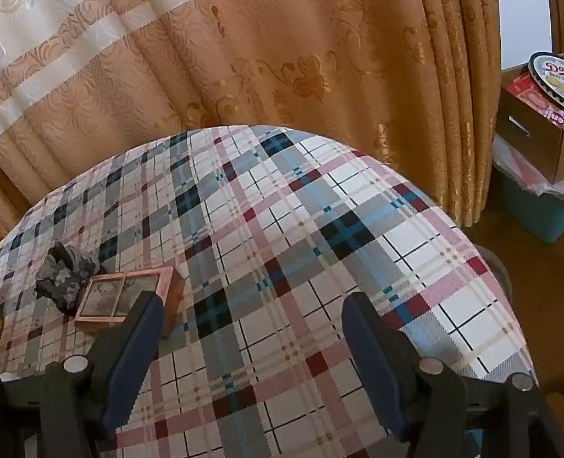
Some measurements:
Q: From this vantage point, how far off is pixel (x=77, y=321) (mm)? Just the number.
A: 183
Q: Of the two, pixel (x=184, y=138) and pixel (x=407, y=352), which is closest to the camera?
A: pixel (x=407, y=352)
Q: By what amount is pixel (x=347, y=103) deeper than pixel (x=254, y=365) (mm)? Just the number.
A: 412
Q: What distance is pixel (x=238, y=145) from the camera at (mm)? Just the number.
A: 272
